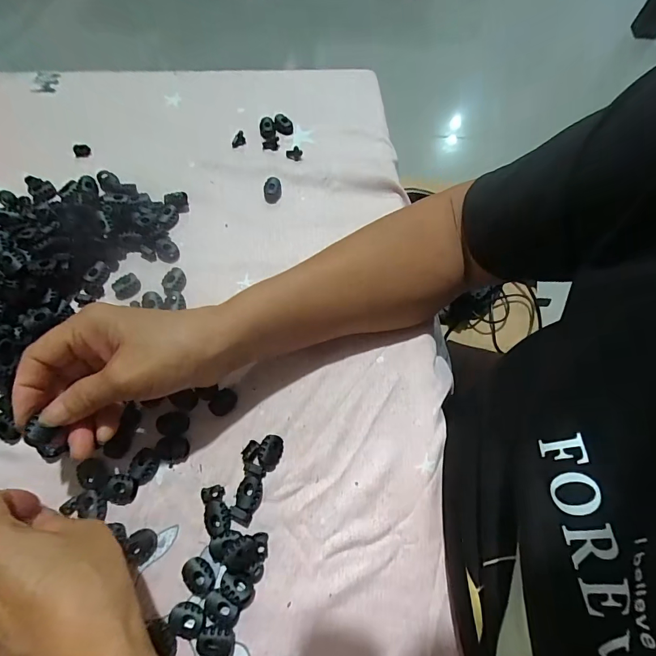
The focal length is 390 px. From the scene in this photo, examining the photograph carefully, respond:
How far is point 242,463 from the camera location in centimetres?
29.0

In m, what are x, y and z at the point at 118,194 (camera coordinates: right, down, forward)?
(-0.203, -0.130, 0.380)

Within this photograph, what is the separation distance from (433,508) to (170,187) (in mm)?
378

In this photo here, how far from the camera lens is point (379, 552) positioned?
0.272 m

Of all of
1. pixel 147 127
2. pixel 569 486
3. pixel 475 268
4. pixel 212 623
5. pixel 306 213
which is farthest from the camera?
pixel 147 127

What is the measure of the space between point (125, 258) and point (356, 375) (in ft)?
0.782

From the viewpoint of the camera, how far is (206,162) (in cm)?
40.6

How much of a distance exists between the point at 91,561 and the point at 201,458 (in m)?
0.096

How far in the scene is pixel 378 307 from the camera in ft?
1.015

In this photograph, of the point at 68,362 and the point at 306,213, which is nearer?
the point at 68,362

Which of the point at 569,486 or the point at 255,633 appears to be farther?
the point at 255,633

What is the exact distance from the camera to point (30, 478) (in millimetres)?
284

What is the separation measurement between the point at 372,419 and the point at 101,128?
0.410m

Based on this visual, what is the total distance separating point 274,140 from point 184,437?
319mm

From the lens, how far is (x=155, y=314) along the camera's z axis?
0.254 metres

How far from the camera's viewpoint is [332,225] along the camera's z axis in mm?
384

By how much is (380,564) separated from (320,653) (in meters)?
0.063

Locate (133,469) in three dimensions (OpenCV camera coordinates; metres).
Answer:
(-0.139, 0.101, 0.280)

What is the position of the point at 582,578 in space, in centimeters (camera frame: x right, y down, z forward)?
(11.1, 10.9, 17.1)

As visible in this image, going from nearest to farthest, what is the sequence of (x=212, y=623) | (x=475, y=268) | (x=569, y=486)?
(x=569, y=486)
(x=212, y=623)
(x=475, y=268)

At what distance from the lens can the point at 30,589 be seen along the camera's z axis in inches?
7.50

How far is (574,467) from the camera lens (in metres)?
0.183

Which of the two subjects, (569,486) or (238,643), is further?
(238,643)
